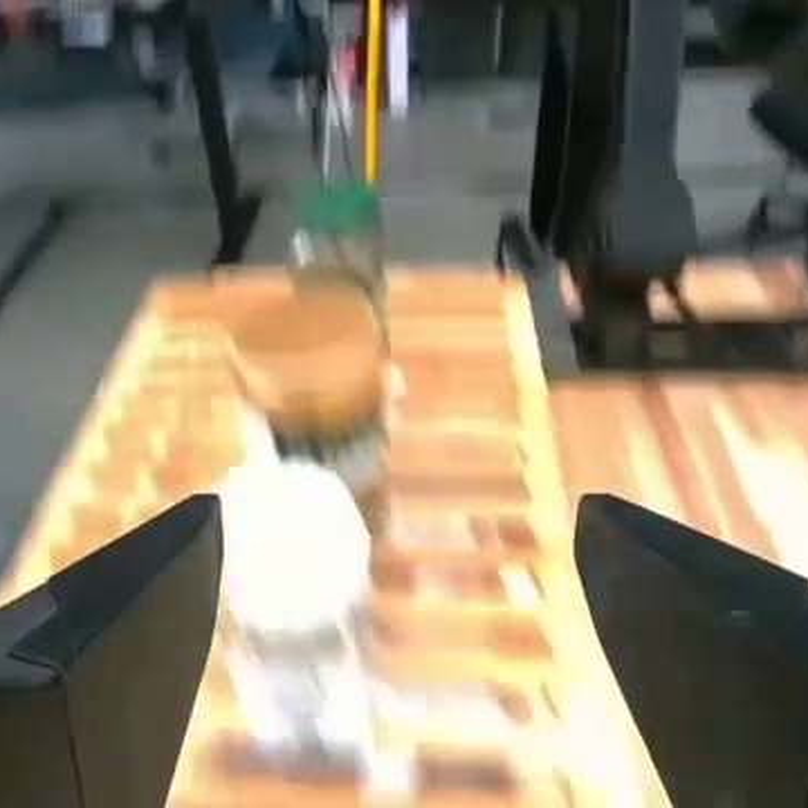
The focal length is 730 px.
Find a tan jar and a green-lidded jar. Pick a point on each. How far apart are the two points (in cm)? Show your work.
Tan jar: pixel (306, 346), depth ≈ 26.2 cm
Green-lidded jar: pixel (335, 248), depth ≈ 35.7 cm
Gap across the image ≈ 5.8 cm
Depth gap = 35.7 - 26.2 = 9.5 cm
Straight-line distance = √(gap across the image² + depth gap²) = √(5.8² + 9.5²) = 11.1 cm
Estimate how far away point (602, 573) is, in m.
0.097
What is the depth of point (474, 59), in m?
3.040
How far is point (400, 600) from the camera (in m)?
0.306
